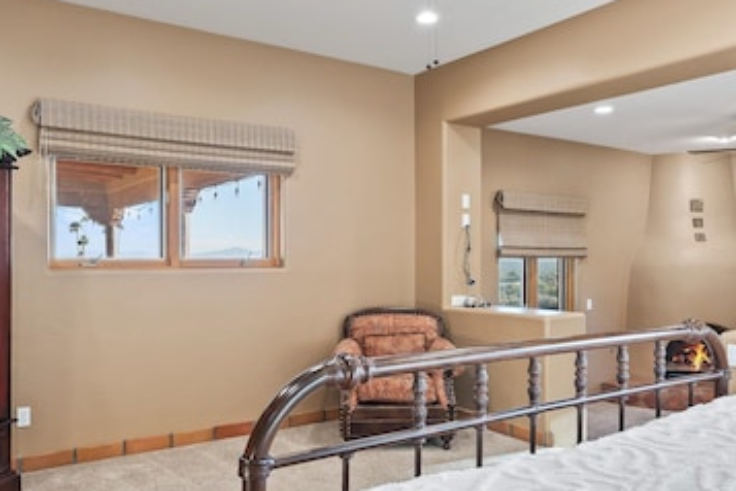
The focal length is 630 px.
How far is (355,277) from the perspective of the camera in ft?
17.2

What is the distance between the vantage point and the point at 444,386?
175 inches

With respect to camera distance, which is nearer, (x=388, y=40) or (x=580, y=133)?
(x=388, y=40)

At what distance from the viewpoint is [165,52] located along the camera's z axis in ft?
14.4

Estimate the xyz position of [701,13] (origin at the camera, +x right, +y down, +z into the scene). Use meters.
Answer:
(1.80, -1.25, 3.28)

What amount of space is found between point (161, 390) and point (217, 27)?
2.53m

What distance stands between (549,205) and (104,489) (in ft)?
16.4

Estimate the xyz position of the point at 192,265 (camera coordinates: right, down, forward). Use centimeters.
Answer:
(-124, 13, 456)

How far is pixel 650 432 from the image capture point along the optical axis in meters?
1.84

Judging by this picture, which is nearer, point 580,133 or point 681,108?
point 681,108

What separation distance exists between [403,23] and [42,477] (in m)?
3.60

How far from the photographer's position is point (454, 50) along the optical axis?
15.7 feet

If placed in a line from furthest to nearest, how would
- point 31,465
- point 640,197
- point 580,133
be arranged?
1. point 640,197
2. point 580,133
3. point 31,465

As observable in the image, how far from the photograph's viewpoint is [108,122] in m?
4.12

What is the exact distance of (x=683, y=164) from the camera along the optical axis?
774cm

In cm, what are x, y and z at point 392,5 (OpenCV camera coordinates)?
(16, -153, 394)

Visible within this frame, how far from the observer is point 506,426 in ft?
15.7

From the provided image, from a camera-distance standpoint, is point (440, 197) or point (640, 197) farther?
point (640, 197)

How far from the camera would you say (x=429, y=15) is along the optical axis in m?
4.09

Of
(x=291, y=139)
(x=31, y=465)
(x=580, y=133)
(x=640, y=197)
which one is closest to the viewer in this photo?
(x=31, y=465)

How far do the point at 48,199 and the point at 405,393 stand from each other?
2.62 m

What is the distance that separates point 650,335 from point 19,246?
11.7 ft

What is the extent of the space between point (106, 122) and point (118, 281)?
1035mm
